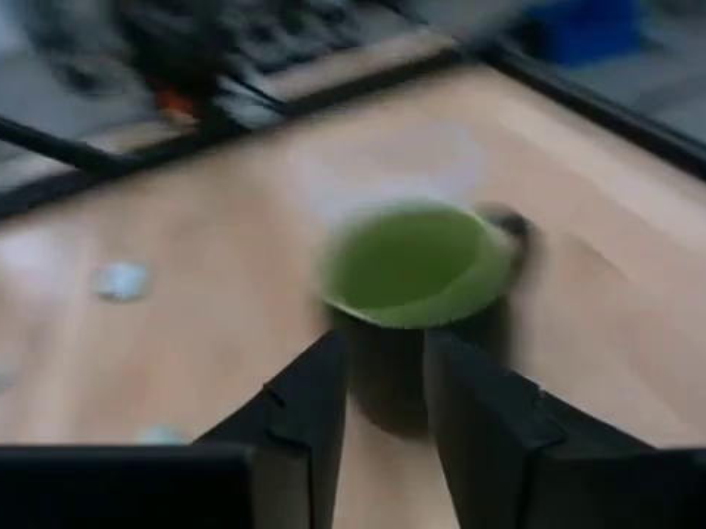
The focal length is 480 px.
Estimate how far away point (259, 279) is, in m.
0.394
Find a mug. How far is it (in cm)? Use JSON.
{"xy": [424, 266], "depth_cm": 24.7}
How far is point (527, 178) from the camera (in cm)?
42.0
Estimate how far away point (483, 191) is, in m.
0.418
